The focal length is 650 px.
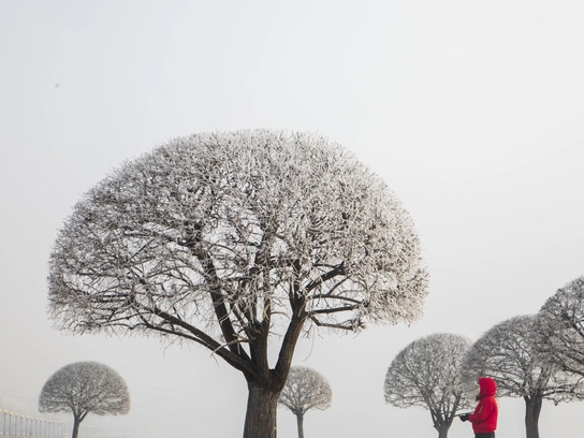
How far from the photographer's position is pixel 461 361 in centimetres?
3332

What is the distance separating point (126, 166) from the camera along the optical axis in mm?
15850

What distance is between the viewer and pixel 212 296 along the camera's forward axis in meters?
15.0

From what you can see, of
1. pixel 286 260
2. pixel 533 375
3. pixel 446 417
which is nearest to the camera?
pixel 286 260

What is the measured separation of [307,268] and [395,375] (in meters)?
22.9

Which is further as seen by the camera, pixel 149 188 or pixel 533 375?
pixel 533 375

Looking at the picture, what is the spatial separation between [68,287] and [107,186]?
8.59ft

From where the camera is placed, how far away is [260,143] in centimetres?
1566

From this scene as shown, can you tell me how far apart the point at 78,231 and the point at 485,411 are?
13897 mm

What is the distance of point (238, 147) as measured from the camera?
15.4 m

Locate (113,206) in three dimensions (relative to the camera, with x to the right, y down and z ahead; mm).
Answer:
(-4173, -288, 15262)

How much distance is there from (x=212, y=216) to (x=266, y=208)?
4.07ft

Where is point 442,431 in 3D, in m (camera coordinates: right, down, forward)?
(8.14, 11.44, 34.60)

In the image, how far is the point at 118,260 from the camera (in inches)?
583

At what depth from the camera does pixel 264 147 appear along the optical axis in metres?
15.5

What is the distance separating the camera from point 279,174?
14.8m

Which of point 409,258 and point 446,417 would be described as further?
point 446,417

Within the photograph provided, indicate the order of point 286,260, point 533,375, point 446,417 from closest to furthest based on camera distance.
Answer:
point 286,260 → point 533,375 → point 446,417

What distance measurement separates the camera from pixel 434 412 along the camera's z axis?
34777mm

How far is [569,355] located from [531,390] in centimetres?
700

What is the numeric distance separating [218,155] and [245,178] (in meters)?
0.89

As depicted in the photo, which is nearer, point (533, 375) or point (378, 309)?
point (378, 309)

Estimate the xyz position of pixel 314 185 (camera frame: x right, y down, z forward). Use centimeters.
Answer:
(50, -77, 1484)
